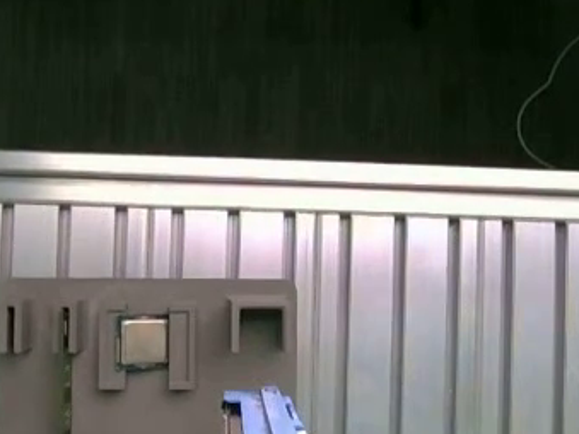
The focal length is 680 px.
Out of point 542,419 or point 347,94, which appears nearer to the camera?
point 542,419

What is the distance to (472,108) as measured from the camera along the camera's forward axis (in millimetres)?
1369

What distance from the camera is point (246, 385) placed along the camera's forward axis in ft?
1.51

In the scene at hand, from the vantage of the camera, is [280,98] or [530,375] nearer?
[530,375]

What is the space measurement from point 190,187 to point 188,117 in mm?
843

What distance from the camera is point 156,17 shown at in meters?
1.31

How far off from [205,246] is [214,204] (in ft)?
0.10

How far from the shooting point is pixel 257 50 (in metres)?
1.32

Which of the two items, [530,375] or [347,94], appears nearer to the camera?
[530,375]

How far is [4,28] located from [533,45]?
40.71 inches

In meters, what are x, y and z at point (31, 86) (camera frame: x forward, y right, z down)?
(1.264, -0.490, -0.248)

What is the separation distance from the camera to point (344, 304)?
0.48 metres

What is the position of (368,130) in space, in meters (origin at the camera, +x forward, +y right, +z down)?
(1.336, 0.150, -0.165)

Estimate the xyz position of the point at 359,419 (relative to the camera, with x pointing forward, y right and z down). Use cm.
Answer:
(47.6, 4.9, 14.4)

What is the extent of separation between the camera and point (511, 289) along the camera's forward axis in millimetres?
499

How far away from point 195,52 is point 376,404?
97.4 cm

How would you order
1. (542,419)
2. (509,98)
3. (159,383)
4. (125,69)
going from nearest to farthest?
(159,383) → (542,419) → (125,69) → (509,98)

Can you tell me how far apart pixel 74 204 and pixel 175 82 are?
0.87 meters

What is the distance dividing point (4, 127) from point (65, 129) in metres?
0.12

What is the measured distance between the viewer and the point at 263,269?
47.8cm

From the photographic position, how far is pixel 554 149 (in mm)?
1385

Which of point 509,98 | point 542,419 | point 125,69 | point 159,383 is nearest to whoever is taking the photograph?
point 159,383

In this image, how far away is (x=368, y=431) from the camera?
476 mm
